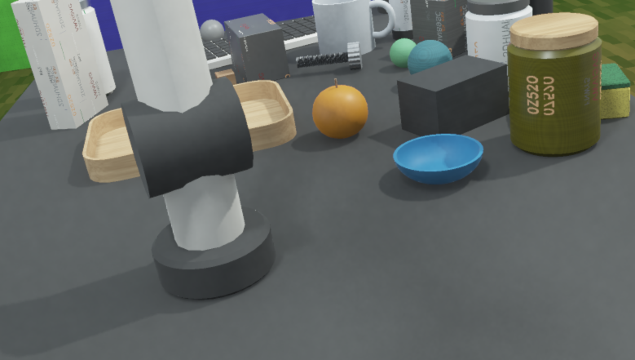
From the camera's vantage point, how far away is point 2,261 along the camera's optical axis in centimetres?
68.7

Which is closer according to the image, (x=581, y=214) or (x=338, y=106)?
(x=581, y=214)

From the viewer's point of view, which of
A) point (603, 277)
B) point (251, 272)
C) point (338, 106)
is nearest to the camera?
point (603, 277)

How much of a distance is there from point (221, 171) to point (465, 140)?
10.83 inches

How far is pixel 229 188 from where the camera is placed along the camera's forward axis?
57.4cm

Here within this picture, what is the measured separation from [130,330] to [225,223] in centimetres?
10.7

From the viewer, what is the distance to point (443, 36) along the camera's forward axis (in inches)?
40.29

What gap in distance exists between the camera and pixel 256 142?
833mm

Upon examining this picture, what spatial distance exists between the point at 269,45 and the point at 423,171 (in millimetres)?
445

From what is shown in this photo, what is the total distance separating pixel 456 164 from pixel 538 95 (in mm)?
100

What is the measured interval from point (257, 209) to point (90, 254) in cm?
15.8

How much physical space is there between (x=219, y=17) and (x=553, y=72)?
0.98 metres

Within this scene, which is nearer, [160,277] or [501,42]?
[160,277]

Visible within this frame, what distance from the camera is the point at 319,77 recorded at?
104.4 centimetres

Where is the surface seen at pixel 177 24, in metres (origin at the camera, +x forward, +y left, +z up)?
(0.522, 0.099, 0.110)

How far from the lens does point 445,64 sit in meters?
0.83

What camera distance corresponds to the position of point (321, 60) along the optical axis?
105.1 centimetres

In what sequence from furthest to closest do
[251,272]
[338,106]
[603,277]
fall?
[338,106] → [251,272] → [603,277]

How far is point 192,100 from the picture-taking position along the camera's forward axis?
53.7cm

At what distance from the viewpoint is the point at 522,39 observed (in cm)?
67.9

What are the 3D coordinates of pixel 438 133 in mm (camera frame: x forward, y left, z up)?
(776, -127, 49)

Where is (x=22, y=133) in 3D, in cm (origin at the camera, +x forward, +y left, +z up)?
(101.7, 40.6, 6.4)
